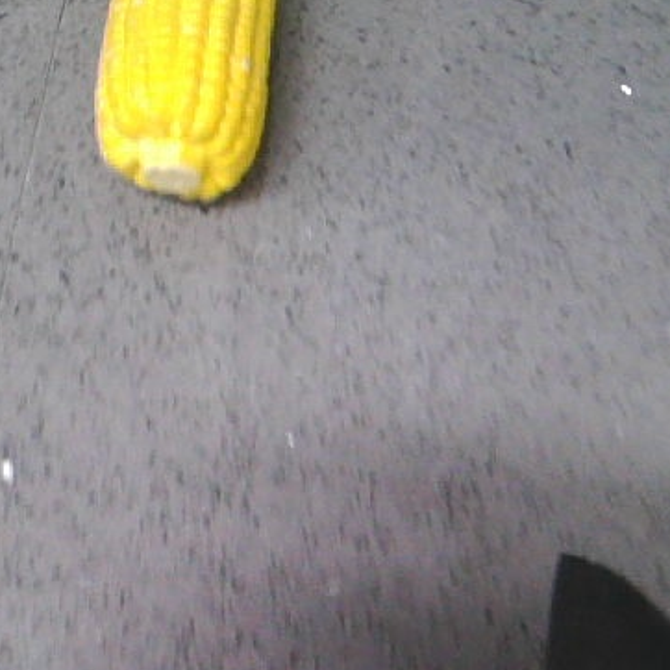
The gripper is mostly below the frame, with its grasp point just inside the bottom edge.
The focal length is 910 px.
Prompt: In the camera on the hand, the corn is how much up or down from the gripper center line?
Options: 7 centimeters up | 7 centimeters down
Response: 7 centimeters up

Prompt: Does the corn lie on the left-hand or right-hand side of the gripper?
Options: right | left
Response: left

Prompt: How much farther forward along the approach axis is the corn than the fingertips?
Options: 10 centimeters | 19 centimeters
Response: 19 centimeters

